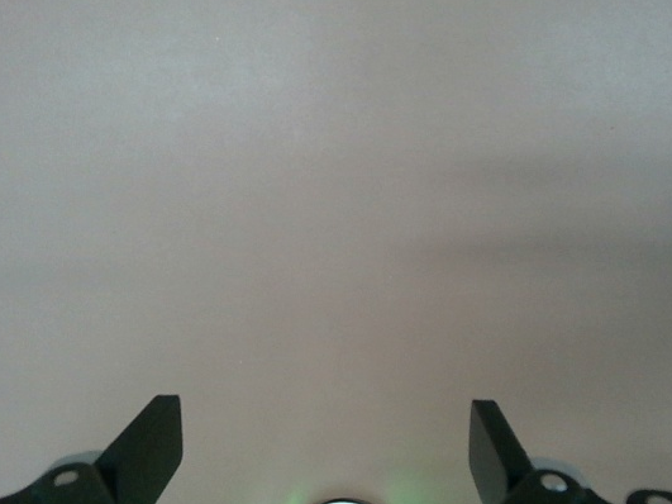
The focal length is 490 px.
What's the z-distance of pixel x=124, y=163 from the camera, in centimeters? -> 60.6 centimeters, roughly.
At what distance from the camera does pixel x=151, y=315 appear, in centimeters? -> I'd estimate 65.9 centimeters.
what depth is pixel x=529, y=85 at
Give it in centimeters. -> Roughly 54.7 centimeters.
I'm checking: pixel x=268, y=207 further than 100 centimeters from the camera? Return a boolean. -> false
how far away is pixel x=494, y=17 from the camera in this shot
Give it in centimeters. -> 53.1 centimeters.
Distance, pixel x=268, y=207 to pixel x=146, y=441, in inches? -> Approximately 19.4 inches.
